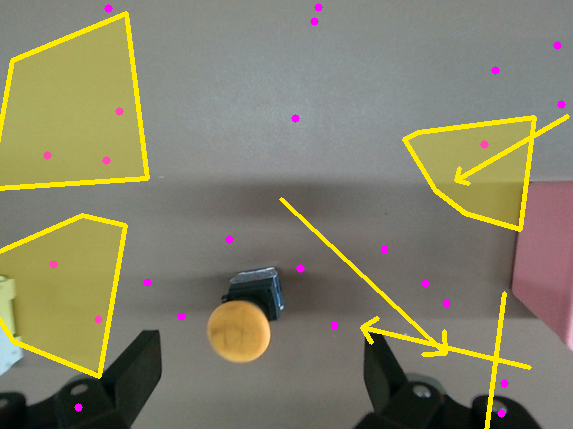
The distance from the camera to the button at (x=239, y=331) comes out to 20.8 cm.
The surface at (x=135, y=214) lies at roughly 27.6 cm from the camera.
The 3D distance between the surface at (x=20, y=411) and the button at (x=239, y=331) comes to 11.9 cm.
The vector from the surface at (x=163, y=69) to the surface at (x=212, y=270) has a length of 16.0 cm.
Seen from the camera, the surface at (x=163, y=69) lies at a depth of 25.7 cm.
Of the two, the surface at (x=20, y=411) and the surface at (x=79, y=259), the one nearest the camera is the surface at (x=20, y=411).
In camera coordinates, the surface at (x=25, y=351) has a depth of 29.7 cm.
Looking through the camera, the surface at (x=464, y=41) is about 25.3 cm away.
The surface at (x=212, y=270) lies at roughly 28.4 cm from the camera.
